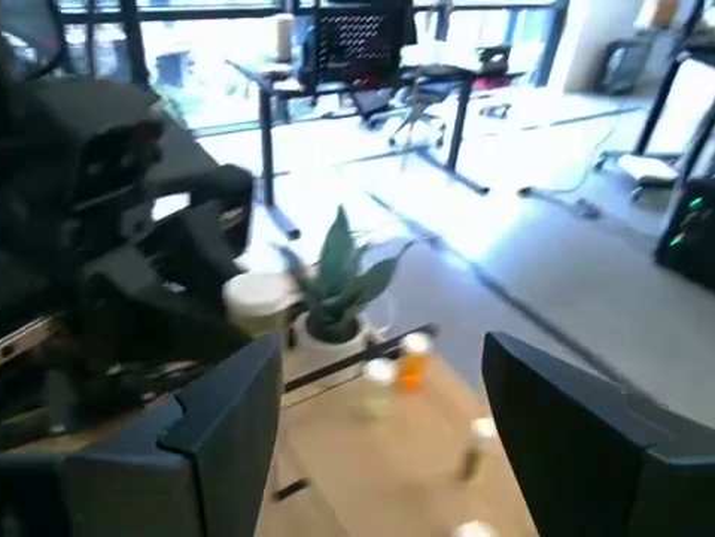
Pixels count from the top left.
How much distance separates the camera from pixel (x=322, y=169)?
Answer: 3.40 m
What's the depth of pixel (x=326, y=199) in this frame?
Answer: 3.06 m
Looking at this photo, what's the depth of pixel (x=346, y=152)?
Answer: 3.71 m
